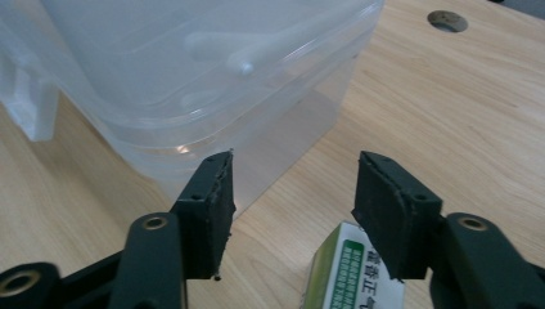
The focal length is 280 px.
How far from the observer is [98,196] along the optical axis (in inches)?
8.69

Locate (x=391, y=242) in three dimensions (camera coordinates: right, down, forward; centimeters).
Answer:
(3.3, 2.5, 7.7)

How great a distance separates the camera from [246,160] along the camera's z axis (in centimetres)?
17.4

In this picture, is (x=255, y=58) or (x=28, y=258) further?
(x=28, y=258)

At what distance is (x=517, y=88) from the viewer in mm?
292

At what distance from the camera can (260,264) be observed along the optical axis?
0.194 m

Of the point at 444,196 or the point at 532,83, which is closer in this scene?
the point at 444,196

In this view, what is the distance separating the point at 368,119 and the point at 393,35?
147mm

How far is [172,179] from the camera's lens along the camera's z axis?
0.416 ft

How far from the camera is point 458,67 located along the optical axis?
0.310 m

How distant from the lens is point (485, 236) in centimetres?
6.1

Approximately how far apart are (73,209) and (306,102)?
0.195m

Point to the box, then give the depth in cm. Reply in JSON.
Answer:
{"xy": [350, 273], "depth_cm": 10.5}

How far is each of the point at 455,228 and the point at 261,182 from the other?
0.512ft

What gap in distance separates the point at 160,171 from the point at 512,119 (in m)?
0.320

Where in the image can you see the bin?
[194,84]

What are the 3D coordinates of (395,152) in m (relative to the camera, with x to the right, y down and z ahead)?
(0.109, -0.002, 0.246)

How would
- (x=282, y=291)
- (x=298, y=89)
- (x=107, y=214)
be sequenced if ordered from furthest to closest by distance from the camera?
(x=107, y=214)
(x=282, y=291)
(x=298, y=89)

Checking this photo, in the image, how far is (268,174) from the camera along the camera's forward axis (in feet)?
0.699
